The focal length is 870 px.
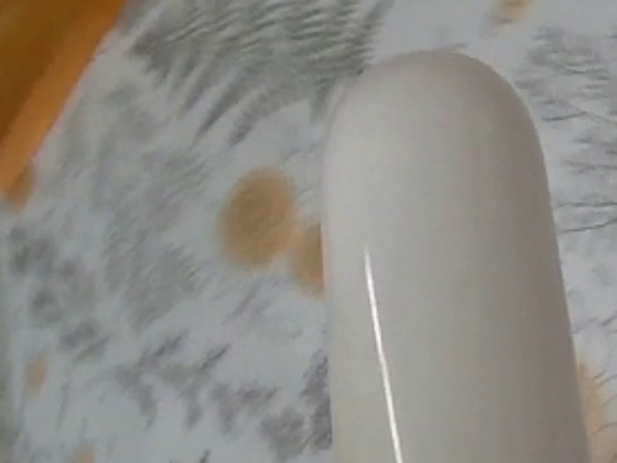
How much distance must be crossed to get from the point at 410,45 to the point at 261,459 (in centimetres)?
16.2

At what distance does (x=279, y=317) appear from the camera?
1.099ft

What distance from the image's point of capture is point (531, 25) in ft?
0.96

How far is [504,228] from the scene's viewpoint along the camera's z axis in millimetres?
73

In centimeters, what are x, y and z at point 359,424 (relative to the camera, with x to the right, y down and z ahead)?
(0.4, 1.6, 7.2)

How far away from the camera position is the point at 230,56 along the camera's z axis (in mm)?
393

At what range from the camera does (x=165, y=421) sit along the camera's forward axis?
36.2 centimetres

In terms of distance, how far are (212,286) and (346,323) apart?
0.957 feet

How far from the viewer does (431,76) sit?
7.8cm

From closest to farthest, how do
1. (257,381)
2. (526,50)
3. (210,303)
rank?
(526,50)
(257,381)
(210,303)

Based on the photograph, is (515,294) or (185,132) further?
(185,132)

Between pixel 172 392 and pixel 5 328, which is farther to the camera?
pixel 5 328

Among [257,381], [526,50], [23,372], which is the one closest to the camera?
[526,50]

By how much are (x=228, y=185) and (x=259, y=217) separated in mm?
25

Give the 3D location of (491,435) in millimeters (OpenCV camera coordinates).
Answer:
(14, 16, 67)

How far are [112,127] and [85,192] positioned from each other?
1.31 inches

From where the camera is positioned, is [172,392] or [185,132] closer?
[172,392]

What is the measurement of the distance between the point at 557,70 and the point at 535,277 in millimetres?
225

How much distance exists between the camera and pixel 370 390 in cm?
7.1

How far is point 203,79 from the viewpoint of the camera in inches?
15.83

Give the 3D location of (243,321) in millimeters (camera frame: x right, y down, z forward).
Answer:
(-24, 35, 347)

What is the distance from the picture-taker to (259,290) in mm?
346

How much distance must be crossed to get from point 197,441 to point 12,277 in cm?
16.2
